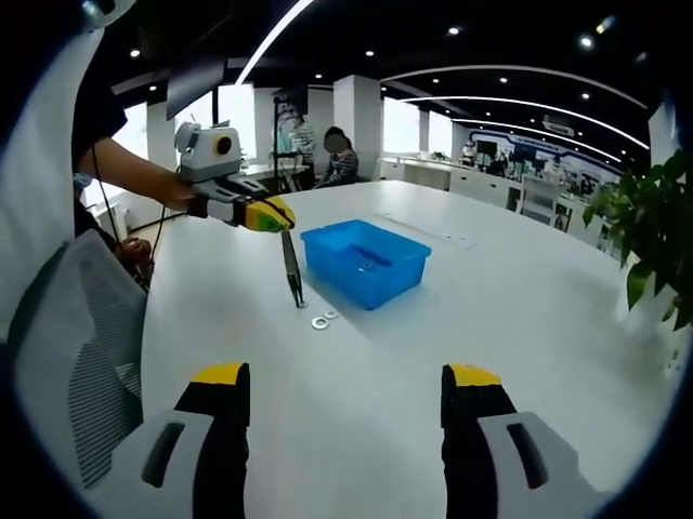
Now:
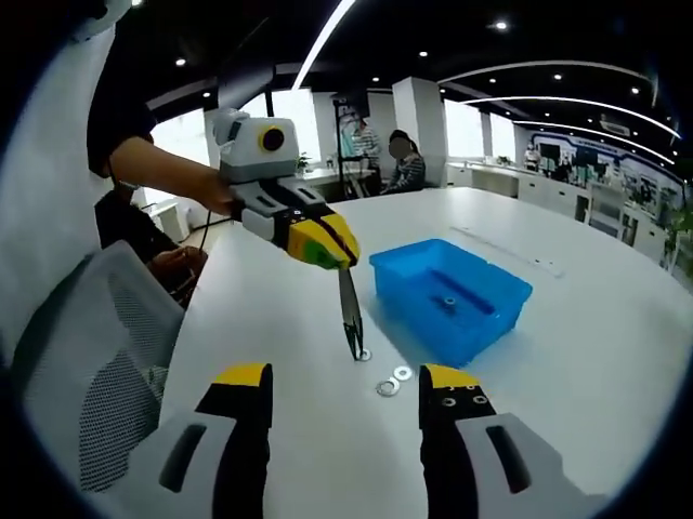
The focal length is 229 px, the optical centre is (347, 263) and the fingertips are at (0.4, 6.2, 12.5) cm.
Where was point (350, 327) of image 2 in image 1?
[292, 277]
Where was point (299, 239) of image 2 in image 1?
[254, 214]
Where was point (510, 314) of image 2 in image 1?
[413, 270]
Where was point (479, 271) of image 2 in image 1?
[388, 242]
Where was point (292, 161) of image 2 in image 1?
[237, 161]
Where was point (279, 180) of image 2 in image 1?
[228, 176]
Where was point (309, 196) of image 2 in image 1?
[253, 186]
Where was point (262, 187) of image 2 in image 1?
[217, 183]
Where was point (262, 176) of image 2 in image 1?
[215, 175]
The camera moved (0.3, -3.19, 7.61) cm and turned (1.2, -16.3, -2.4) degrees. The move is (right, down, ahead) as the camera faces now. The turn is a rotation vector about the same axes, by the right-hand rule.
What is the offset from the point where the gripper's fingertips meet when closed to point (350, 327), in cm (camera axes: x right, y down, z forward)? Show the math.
Match in image 1: (292, 277)
Lens distortion: small
Corrected for the turn = (292, 277) rotated by (-1.2, 16.3, 2.4) degrees = (358, 281)
Shift in y = 281 − 327 = -46 px
Pixels from centre = 281 − 263 = 18 px
Depth = (focal length × move down − pixels from centre × move ahead) / shift = (229 × (-3.19) − 18 × 7.61) / (-46) = (-730.51 − 136.98) / (-46) = -867.49 / (-46) = 18.9 cm
Right of the camera = (x − centre x) × depth / focal length = (350 − 347) × 18.9 / 229 = 0.2 cm
Down from the camera = (y − centre y) × depth / focal length = (327 − 263) × 18.9 / 229 = 5.3 cm
Offset = (right, down, depth) − fingertips = (0.2, 5.3, 18.9) − (0.4, 6.2, 12.5) = (-0.2, -0.9, 6.4) cm
If I closed now, would that point be between the fingertips? no
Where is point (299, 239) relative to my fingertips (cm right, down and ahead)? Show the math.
Match in image 1: (254, 214)
Lens distortion: too large to triangulate
Estimated depth ≈ 16.1 cm
Right of the camera ≈ -3.5 cm
Down from the camera ≈ -1.8 cm
Offset = (right, down, depth) − fingertips = (-3.5, -1.8, 16.1) − (0.4, 6.2, 12.5) = (-3.9, -8.0, 3.6) cm
If I closed now, would that point be between the fingertips? no
